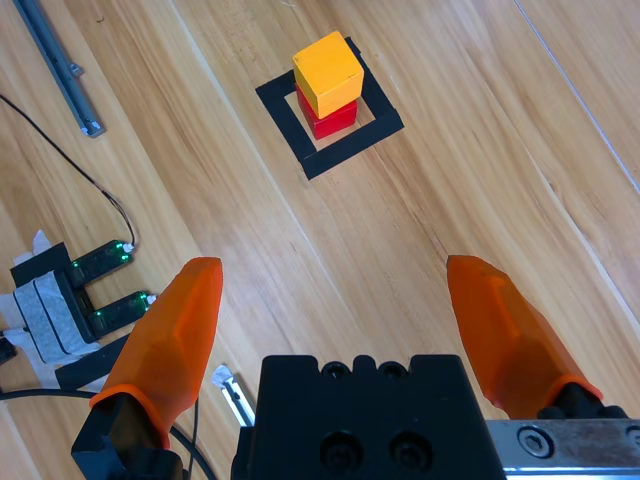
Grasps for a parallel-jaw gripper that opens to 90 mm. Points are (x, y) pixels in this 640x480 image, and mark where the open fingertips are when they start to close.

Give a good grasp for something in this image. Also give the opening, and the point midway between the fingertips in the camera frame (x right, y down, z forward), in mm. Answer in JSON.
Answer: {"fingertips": [[278, 91], [377, 88]], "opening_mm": 80, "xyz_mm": [7, -129, 317]}

